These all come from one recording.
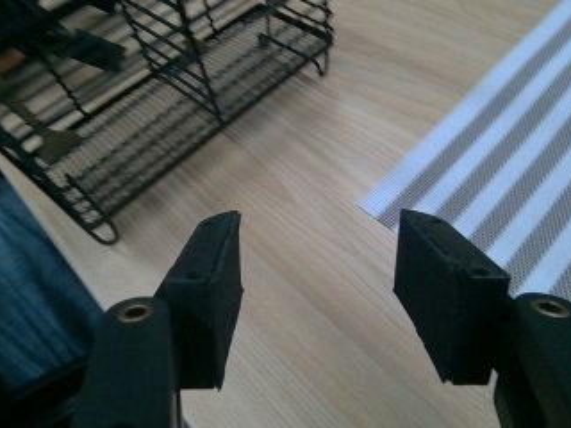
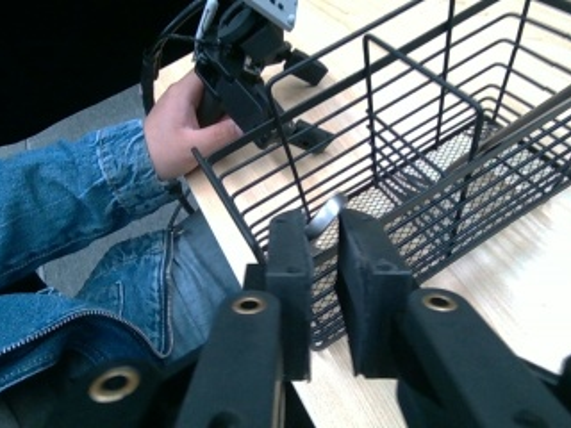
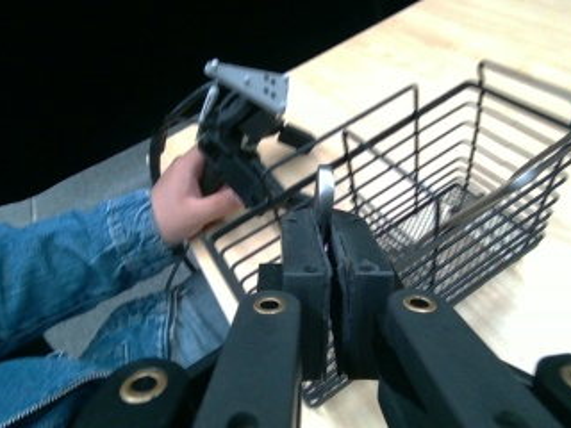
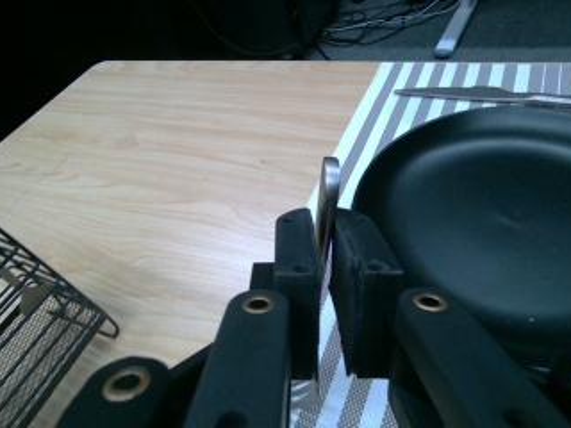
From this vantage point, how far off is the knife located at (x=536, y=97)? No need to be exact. 34 cm
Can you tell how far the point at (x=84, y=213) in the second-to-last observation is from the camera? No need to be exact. 38 cm
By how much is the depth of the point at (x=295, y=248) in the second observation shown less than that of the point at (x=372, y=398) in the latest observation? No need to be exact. 14 cm
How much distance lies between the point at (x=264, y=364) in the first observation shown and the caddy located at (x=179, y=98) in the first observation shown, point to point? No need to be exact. 21 cm
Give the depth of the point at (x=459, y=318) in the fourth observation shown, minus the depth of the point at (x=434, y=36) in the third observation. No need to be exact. -46 cm
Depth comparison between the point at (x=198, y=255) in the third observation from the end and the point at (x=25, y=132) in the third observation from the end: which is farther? the point at (x=25, y=132) in the third observation from the end
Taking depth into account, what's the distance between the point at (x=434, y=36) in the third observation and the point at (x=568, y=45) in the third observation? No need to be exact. 16 cm
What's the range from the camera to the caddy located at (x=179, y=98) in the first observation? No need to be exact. 30 cm
